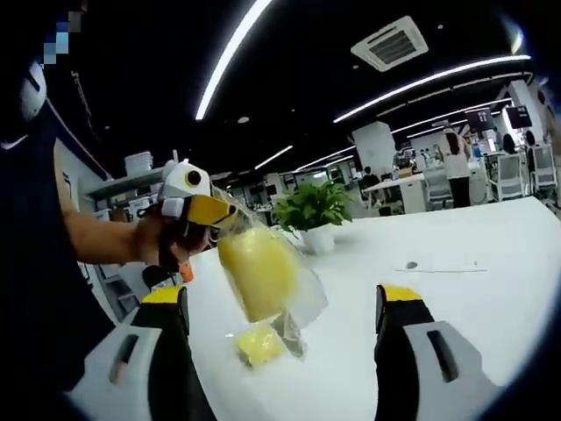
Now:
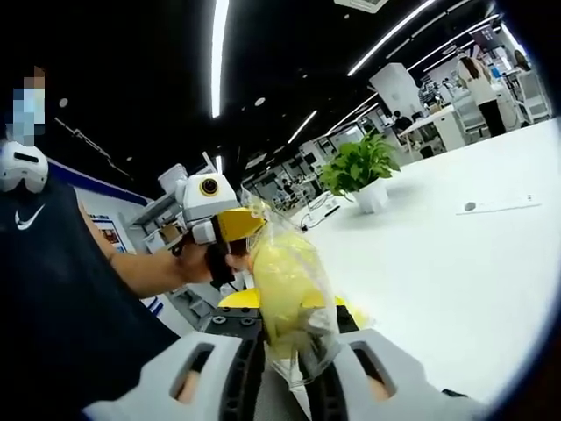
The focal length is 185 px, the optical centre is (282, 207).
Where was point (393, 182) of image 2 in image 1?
[342, 231]
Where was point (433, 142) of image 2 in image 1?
[394, 204]
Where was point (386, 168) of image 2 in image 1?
[338, 216]
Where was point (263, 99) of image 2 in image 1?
[246, 119]
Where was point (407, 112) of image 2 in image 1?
[377, 171]
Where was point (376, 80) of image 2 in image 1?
[358, 134]
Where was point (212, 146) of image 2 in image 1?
[184, 148]
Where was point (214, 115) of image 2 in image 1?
[197, 117]
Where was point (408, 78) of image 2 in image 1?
[389, 140]
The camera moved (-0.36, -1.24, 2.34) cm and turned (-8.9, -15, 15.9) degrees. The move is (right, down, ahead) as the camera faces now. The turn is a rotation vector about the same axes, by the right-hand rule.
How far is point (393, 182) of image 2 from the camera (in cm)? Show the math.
Match in image 1: (342, 231)
Lens distortion: too large to triangulate
Depth ≈ 88.4 cm
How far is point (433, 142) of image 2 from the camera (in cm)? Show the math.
Match in image 1: (394, 204)
Lens distortion: too large to triangulate
Depth ≈ 255.5 cm
